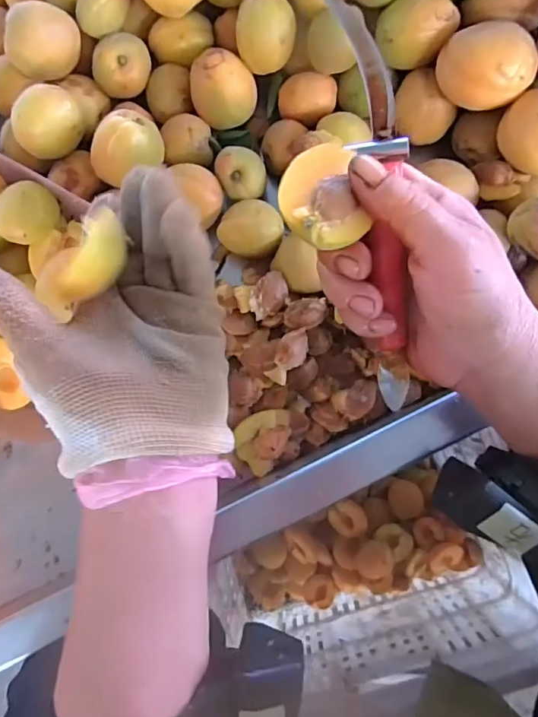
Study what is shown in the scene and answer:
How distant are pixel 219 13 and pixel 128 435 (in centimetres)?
33.1

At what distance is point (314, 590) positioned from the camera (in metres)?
0.687

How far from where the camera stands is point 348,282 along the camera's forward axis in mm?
243

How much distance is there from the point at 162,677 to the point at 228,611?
436 millimetres

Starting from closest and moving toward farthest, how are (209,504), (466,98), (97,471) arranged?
1. (97,471)
2. (209,504)
3. (466,98)

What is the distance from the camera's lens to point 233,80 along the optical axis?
33.7 cm

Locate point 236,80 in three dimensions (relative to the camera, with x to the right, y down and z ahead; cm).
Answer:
(-2.3, -19.5, 33.9)

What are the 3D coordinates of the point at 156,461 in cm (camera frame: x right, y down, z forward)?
(-4.7, 4.3, 20.8)

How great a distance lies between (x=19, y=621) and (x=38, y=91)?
1.120 feet

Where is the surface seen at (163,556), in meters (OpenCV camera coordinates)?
(-0.045, 0.083, 0.211)

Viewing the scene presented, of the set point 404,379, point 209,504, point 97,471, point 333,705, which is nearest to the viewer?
point 97,471

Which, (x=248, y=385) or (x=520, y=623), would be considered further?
(x=520, y=623)

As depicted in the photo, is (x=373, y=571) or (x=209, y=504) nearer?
(x=209, y=504)

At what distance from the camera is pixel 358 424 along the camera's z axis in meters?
0.347

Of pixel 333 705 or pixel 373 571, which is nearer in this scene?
pixel 333 705

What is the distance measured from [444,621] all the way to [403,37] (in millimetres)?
569

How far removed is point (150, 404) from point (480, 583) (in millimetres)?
572

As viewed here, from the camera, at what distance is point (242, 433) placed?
0.339 m

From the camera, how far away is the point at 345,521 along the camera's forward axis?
2.201 feet

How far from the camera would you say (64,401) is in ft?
0.680

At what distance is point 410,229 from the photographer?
21.2 centimetres

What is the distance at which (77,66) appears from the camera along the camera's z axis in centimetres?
35.2

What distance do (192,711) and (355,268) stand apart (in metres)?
0.206
